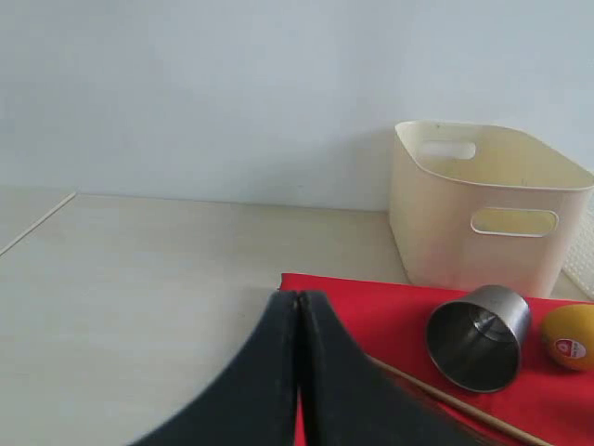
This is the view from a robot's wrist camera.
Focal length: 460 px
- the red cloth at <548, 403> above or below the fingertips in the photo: below
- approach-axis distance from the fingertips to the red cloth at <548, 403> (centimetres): 18
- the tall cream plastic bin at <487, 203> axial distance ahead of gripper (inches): 12
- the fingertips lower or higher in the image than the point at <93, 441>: higher
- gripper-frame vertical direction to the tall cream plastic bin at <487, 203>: down
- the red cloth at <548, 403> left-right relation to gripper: right
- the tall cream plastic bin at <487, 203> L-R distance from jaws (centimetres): 18 to the right
